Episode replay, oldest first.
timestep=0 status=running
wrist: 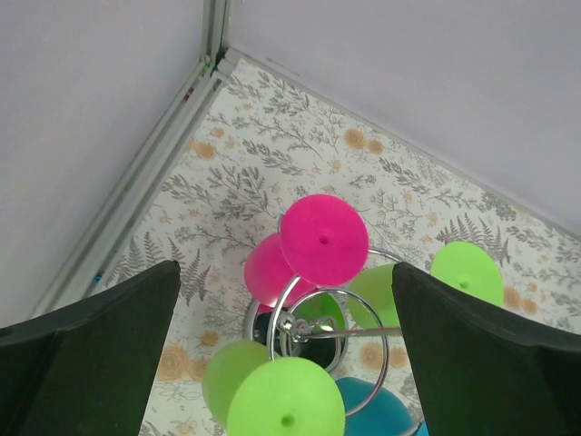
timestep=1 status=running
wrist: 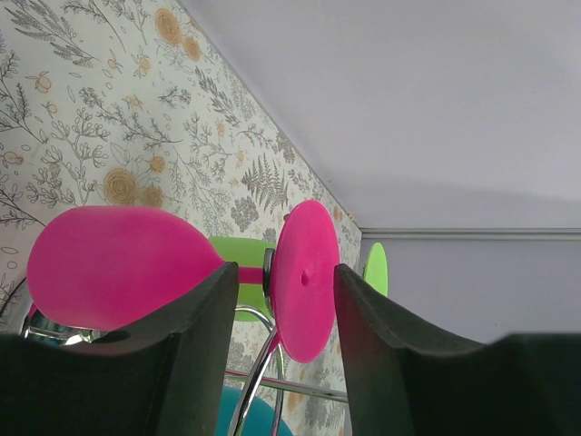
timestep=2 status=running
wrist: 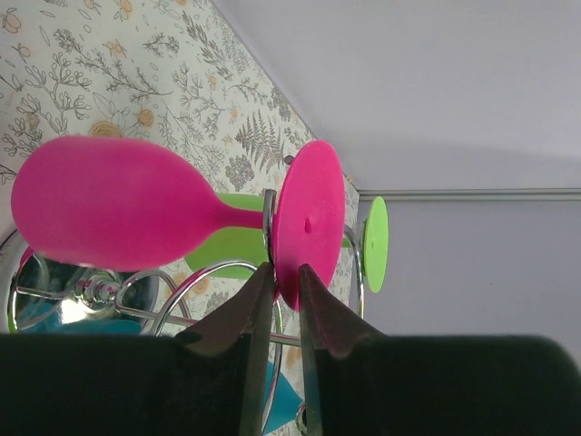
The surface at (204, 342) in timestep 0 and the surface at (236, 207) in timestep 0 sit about 19.5 centimetres from each other.
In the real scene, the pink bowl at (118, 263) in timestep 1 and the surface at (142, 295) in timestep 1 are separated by 2.2 centimetres, point to point.
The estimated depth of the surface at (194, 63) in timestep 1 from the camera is 45.1 centimetres.
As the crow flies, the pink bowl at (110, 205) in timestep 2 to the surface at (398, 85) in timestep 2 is 58.6 centimetres.
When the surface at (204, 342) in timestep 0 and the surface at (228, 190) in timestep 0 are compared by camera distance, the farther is the surface at (228, 190) in timestep 0.
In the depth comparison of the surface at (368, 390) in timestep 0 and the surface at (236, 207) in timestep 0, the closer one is the surface at (368, 390) in timestep 0.
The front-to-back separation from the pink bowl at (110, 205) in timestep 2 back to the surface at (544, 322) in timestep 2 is 76.7 centimetres.
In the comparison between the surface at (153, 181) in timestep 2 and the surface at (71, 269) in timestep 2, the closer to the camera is the surface at (153, 181) in timestep 2.
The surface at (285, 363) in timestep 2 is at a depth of 68.4 centimetres.
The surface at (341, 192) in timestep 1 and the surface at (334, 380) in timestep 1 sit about 48.5 centimetres from each other.
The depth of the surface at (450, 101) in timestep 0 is 54.9 centimetres.
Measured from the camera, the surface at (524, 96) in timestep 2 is 58.8 centimetres away.
